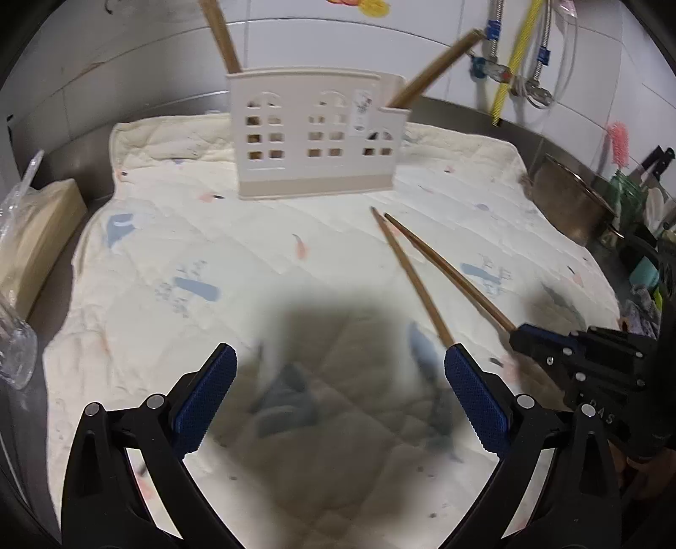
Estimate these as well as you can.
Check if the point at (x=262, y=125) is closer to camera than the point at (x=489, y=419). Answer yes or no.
No.
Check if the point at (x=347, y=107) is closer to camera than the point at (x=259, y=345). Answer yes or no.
No.
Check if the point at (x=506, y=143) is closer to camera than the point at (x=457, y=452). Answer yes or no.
No.
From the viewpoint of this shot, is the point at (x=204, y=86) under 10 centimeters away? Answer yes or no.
No.
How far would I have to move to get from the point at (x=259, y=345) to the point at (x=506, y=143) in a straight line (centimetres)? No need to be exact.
Around 56 centimeters.
